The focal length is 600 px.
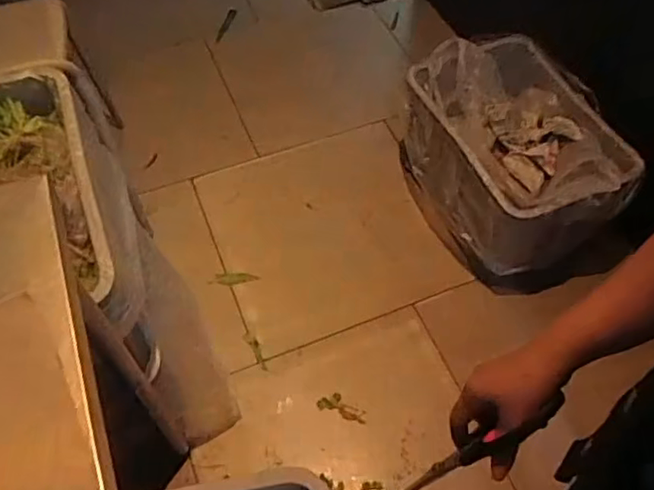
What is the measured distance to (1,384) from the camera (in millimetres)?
473

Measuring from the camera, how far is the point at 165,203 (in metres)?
1.671

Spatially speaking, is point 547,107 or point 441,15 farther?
point 441,15

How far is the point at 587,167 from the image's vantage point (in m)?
1.330

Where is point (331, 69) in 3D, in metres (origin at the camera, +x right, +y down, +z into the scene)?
(0.018, -0.610, 2.101)

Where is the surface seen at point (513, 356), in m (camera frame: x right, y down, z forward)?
(0.165, 0.099, 0.531)

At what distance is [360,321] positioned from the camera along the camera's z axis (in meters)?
1.502

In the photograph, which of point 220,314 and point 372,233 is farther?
point 372,233

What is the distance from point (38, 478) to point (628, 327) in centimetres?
47.1

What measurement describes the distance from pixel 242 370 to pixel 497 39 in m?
1.021

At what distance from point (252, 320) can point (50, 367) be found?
100.8 centimetres

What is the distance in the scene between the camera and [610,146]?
1351 millimetres

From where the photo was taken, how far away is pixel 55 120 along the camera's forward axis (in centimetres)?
114.3

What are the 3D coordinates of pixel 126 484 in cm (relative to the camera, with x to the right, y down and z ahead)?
(-38.3, 45.8, 117.2)

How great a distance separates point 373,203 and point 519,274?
0.463 metres

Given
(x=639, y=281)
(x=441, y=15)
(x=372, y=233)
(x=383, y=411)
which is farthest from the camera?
(x=441, y=15)

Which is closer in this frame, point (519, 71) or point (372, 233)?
point (519, 71)

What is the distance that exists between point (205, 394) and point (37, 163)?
1.807ft

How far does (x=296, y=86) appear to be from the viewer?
6.910ft

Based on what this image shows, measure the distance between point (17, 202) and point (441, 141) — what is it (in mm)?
1004

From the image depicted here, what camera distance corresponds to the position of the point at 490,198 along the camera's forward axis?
51.42 inches

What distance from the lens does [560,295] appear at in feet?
4.937

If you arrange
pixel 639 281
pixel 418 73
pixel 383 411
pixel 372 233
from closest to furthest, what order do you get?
1. pixel 639 281
2. pixel 383 411
3. pixel 418 73
4. pixel 372 233
